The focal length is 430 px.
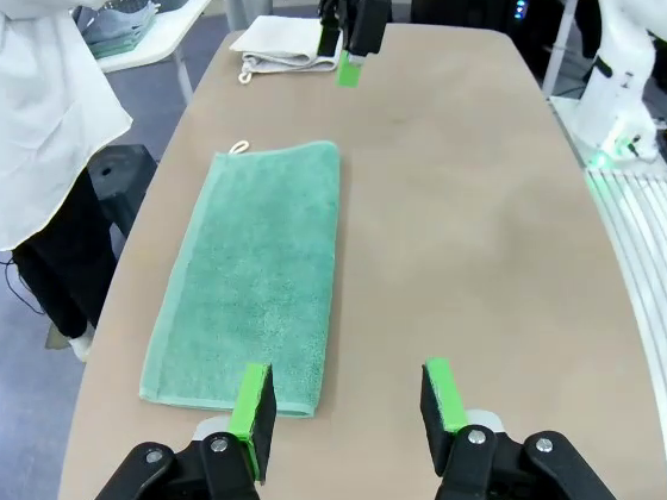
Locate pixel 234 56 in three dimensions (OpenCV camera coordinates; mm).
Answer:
(-193, -374, 764)

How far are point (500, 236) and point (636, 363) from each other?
8.40 inches

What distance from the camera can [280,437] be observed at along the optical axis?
0.35 metres

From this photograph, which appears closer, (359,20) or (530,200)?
(359,20)

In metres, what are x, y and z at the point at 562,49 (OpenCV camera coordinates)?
(1.068, -0.960, 1.685)

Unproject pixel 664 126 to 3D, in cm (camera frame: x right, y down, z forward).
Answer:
(77.8, -30.3, 78.1)

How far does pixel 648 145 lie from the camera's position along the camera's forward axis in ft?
2.33

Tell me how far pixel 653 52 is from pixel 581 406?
66.8 centimetres

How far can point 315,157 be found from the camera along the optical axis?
1.763ft

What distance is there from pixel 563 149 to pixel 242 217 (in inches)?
18.36

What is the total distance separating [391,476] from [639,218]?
66.5 centimetres

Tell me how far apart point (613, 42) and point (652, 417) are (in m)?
0.64

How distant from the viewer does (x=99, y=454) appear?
33.9 cm

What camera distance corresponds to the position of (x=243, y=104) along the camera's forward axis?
0.66 m

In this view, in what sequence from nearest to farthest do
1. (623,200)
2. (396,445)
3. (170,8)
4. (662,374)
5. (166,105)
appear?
(396,445), (662,374), (623,200), (170,8), (166,105)

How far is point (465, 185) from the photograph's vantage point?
52.4cm

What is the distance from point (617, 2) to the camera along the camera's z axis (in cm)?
56.1

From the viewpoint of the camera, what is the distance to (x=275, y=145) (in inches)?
23.09

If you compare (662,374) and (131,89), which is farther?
(131,89)

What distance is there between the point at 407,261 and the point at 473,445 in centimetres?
36.8

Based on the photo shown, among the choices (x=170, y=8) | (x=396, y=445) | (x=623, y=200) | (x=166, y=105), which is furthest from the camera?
(x=166, y=105)

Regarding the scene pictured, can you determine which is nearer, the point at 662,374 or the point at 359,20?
the point at 359,20

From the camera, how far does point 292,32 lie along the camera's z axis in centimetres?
74.3
